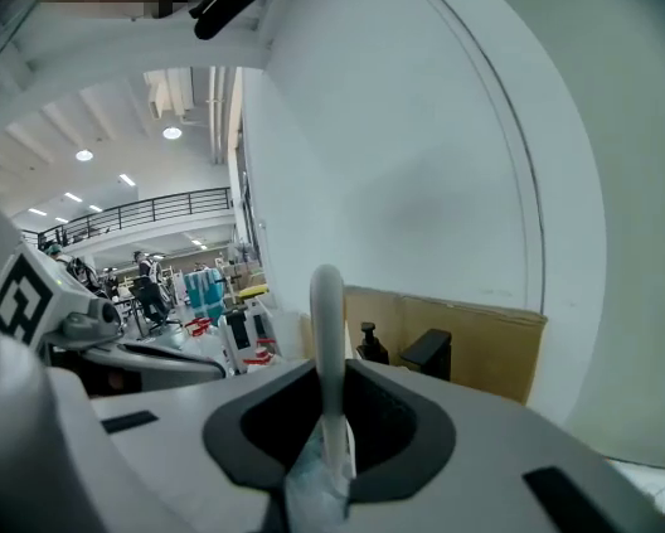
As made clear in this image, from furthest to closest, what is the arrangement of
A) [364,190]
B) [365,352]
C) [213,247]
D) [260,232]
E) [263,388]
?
[213,247], [260,232], [364,190], [365,352], [263,388]

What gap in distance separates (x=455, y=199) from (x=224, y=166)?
7.143 meters

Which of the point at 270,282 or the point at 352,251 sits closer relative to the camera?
the point at 352,251

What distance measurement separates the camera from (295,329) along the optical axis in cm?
117.7

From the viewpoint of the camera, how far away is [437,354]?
0.823 ft

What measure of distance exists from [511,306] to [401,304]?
0.817ft

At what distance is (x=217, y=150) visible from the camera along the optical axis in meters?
4.871

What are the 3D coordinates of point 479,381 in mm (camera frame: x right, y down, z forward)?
(283, 223, 276)

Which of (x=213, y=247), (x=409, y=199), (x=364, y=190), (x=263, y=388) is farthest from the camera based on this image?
(x=213, y=247)

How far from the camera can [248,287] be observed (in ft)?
7.736

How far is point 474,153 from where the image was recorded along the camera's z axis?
0.254 m

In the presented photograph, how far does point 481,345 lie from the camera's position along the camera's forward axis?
0.274 meters

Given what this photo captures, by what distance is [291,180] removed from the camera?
99.5 cm

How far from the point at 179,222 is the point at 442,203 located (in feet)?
22.169

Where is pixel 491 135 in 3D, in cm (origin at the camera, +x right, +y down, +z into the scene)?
(25.9, -21.8, 21.8)

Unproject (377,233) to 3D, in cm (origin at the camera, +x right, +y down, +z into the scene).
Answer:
(12.3, -9.1, 51.2)

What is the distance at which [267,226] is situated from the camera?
5.563 feet

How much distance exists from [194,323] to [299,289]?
787 millimetres

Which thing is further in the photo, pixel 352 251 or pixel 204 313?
pixel 204 313

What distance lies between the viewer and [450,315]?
33.0 cm

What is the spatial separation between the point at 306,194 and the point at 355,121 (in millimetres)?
429

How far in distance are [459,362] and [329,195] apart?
653 millimetres

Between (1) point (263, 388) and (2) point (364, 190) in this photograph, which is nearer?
(1) point (263, 388)
